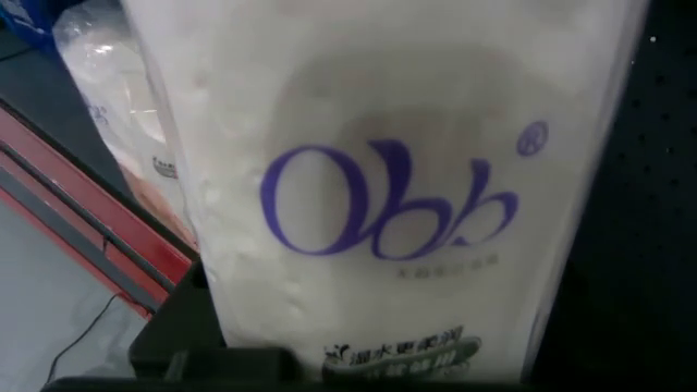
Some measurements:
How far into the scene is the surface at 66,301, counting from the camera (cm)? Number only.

110.8

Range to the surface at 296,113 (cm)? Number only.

4.7

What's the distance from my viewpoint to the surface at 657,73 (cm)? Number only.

29.1

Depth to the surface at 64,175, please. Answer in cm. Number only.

38.4

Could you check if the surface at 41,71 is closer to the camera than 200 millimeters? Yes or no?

No.

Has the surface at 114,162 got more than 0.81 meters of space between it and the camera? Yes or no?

No.

